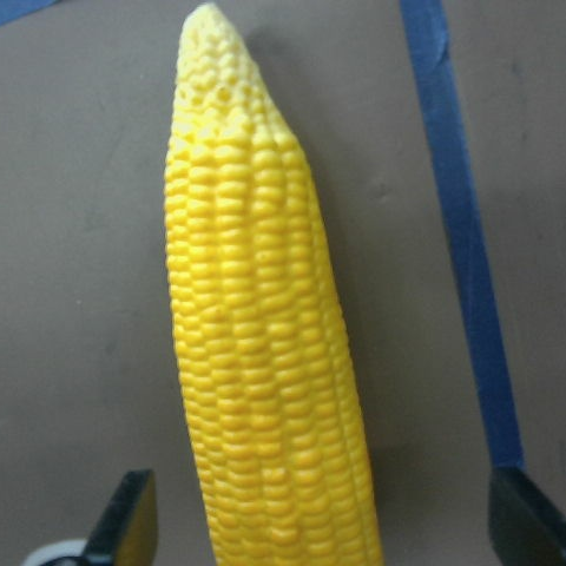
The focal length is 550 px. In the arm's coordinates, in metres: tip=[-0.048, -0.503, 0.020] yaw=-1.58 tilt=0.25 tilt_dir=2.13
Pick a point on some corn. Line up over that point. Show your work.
Corn: at (270, 401)
Going straight down, the gripper lands at: (317, 480)
Gap right in the image ≈ -0.008 m
Gap up in the image ≈ 0.037 m
Image right, in the arm's axes = (cos(yaw), sin(yaw)) = (cos(-1.58), sin(-1.58)) = (-0.009, -1.000)
Image up, in the arm's axes = (-sin(yaw), cos(yaw)) = (1.000, -0.009)
Move = gap right × image right + gap up × image up = -0.008 × (-0.009, -1.000) + 0.037 × (1.000, -0.009) = (0.037, 0.008) m
New position = tip + move = (-0.048, -0.503) + (0.037, 0.008) = (-0.011, -0.495) m
Distance to move = √(0.037² + 0.008²) = 0.038 m
Already lined up (within 0.02 m)? 0.038 ≥ 0.02, so no
